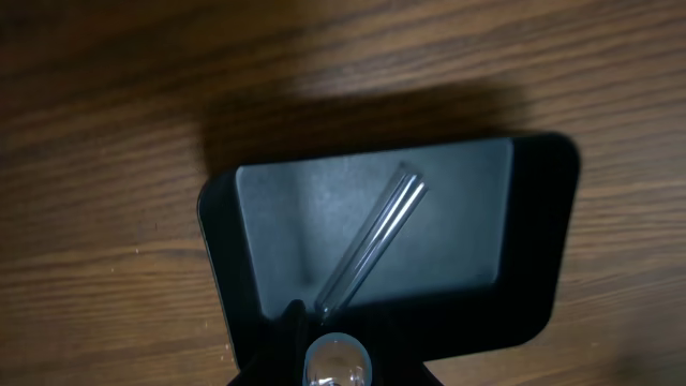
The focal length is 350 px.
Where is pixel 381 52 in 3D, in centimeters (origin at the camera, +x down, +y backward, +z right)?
(-7.3, -17.7, 2.3)

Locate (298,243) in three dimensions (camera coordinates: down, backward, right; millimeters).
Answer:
(30, -208, -23)

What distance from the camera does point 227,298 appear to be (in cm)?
17.6

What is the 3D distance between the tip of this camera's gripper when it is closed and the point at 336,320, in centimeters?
14.3

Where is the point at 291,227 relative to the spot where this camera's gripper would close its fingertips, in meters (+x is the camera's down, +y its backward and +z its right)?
(-0.016, -0.107, -0.027)

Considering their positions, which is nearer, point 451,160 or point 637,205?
point 451,160

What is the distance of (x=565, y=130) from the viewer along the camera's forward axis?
0.210 metres

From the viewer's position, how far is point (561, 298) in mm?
259

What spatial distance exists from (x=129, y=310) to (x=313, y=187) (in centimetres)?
13.7

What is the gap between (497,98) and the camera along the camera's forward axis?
0.642ft

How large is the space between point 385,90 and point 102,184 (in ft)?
0.515

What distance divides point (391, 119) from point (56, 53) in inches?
6.45

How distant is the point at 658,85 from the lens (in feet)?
0.683

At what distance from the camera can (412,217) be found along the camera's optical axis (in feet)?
0.697

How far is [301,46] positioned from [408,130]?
0.072m

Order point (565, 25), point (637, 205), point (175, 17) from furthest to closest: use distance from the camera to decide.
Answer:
point (637, 205) > point (565, 25) > point (175, 17)

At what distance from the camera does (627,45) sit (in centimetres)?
19.7

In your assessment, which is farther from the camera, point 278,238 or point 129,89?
point 278,238

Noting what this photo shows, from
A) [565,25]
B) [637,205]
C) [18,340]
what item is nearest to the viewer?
[565,25]

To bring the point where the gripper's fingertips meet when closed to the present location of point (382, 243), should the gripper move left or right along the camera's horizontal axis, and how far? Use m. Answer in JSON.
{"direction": "right", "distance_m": 0.028}

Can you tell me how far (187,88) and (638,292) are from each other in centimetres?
34.9

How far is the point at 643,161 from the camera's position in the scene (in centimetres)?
22.6

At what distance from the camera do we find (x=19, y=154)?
6.74 inches

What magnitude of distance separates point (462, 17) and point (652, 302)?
0.905 ft

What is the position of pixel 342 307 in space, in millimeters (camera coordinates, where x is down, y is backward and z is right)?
(75, -229, 4)

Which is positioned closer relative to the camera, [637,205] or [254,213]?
[254,213]

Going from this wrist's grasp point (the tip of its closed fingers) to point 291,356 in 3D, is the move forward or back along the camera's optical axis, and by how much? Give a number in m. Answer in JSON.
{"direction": "back", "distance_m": 0.021}
